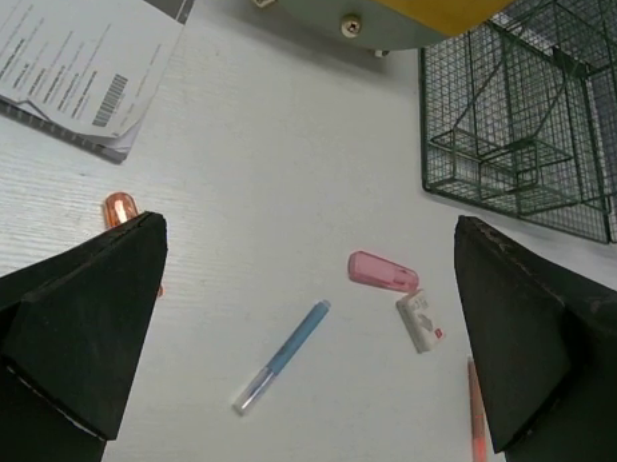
**Question:** If grasping right here misses the pink cap near (370, 269), should the retry be further to the right or left in the camera view?
**Answer:** right

**Question:** Coming at the pink cap near (370, 269) from the side opposite the gripper: is that from the left or right in the image?
**Answer:** right

